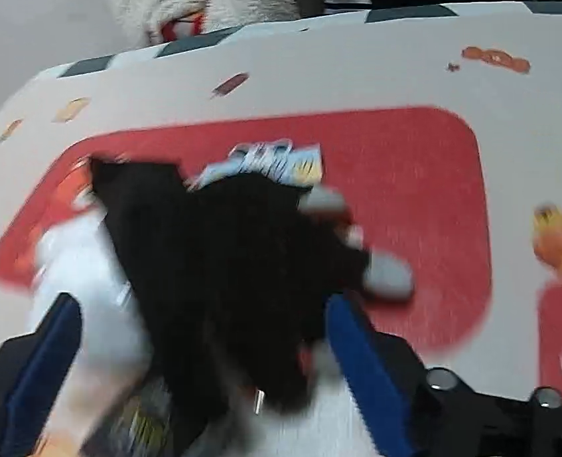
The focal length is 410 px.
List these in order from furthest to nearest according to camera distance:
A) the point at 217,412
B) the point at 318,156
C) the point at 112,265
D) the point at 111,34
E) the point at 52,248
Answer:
the point at 111,34 → the point at 318,156 → the point at 52,248 → the point at 112,265 → the point at 217,412

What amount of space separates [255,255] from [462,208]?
11.9 centimetres

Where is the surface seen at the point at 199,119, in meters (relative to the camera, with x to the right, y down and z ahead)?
(-0.069, -0.094, 0.337)

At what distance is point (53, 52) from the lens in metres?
0.880

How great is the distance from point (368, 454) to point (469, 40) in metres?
0.323

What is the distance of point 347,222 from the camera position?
0.229 meters

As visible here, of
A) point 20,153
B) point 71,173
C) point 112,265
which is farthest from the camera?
point 20,153

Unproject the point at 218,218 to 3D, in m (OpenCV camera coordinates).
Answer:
(-0.030, -0.005, 0.193)

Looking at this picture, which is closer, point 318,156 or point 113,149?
point 318,156

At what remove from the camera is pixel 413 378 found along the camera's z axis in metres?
0.079

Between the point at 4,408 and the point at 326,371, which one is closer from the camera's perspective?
the point at 4,408

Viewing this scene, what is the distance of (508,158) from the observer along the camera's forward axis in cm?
22.1

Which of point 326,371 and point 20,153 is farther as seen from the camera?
point 20,153

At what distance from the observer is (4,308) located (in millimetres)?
255

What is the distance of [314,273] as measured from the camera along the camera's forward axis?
17.5cm

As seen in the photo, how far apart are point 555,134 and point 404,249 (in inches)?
5.37

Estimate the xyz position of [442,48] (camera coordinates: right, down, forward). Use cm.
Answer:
(14.5, -14.8, 30.9)

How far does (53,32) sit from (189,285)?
1022 mm

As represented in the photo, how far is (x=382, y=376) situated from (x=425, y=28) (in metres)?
0.352

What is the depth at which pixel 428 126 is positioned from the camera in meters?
0.257

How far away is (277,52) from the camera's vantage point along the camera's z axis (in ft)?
1.237

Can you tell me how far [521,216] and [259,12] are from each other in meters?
0.471

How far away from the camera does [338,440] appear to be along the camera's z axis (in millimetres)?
157
